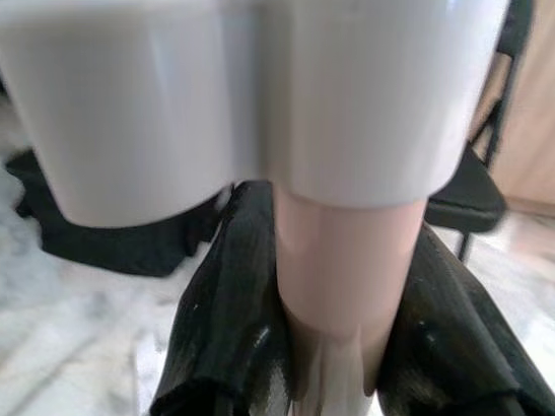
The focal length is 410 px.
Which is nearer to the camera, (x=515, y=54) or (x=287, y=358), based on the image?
(x=287, y=358)

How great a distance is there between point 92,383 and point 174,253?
0.308m

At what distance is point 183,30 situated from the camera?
5.7cm

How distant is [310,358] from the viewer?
64 millimetres

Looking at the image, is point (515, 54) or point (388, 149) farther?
point (515, 54)

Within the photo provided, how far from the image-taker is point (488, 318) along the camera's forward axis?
0.066m

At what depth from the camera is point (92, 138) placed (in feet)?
0.203

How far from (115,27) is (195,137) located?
19 mm

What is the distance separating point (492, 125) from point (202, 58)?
3.078 ft

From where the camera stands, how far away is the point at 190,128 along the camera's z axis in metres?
0.064

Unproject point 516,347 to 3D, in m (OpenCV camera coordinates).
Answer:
(0.041, 0.024, 0.071)

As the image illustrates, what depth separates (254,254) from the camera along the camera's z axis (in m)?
0.066

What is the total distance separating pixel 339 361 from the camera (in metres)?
0.062

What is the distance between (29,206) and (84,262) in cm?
17.0

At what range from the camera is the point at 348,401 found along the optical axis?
0.222 feet

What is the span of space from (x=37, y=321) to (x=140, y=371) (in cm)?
23.6

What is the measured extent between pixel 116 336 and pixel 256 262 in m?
0.840

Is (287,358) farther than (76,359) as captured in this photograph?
No

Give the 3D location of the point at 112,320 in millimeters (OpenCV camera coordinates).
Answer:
(-336, 228, 820)

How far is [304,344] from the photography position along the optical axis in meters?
0.062

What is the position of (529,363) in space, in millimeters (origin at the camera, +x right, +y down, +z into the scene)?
(45, 28, 73)
